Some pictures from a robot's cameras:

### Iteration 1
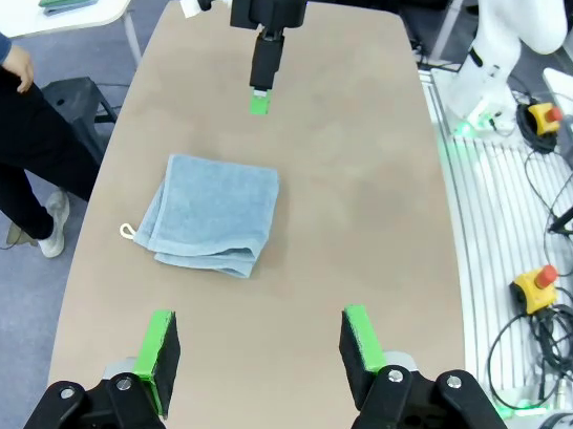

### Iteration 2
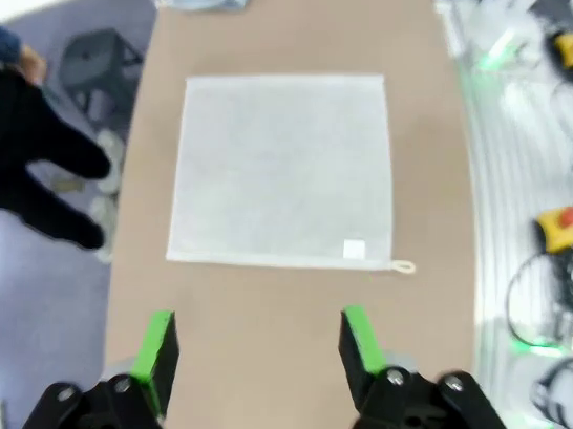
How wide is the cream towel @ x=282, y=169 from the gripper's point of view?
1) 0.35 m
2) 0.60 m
1
